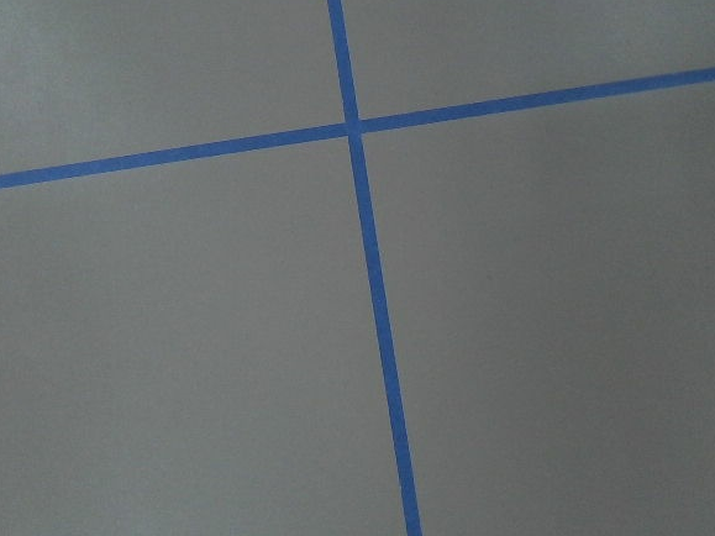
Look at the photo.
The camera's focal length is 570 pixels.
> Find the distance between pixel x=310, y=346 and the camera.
Roughly 40.3 centimeters from the viewpoint.
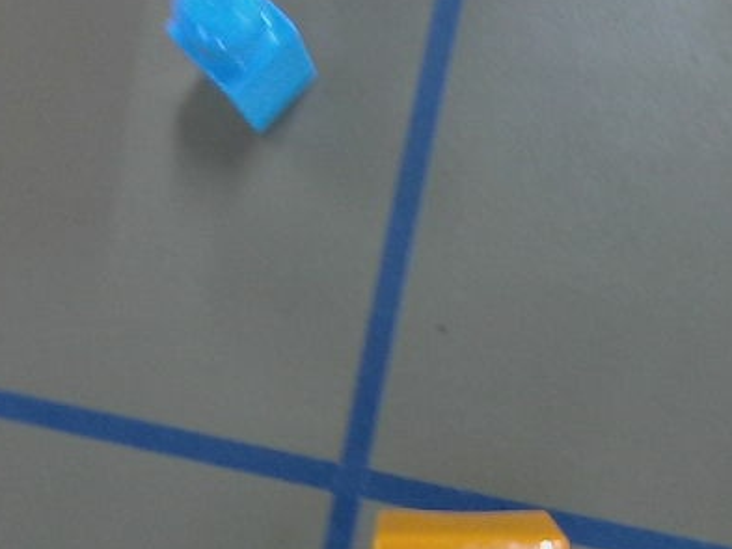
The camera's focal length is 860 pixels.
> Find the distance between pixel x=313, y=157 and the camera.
Roughly 33.7 centimeters from the viewpoint.
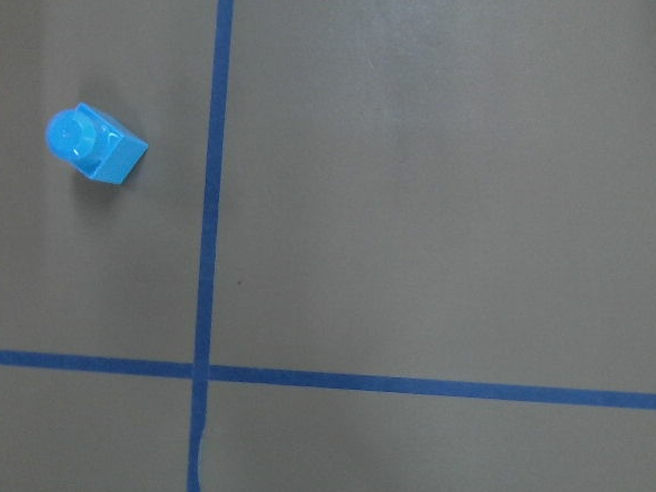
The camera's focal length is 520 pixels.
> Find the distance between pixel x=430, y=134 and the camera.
Roughly 31.9 centimeters from the viewpoint.
